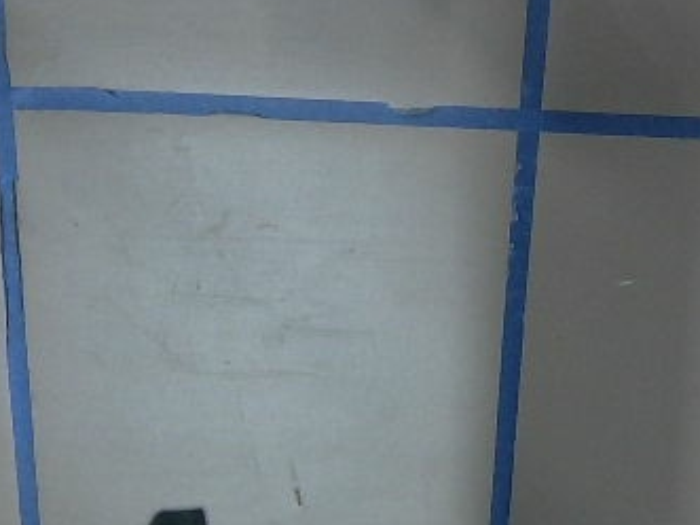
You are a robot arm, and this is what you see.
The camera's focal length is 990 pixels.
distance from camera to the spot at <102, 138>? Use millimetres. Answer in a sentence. The spot at <102, 138> has a depth from the camera of 463 millimetres.
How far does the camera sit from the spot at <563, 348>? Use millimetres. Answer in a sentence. From where the picture was taken, the spot at <563, 348> is about 466 millimetres away.
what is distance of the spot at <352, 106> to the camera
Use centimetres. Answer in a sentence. The spot at <352, 106> sits 44.7 centimetres from the camera.
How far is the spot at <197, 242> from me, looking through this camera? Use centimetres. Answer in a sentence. Looking through the camera, the spot at <197, 242> is about 47.1 centimetres away.
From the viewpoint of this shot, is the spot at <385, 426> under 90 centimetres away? Yep.
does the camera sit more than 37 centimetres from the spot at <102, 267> Yep.
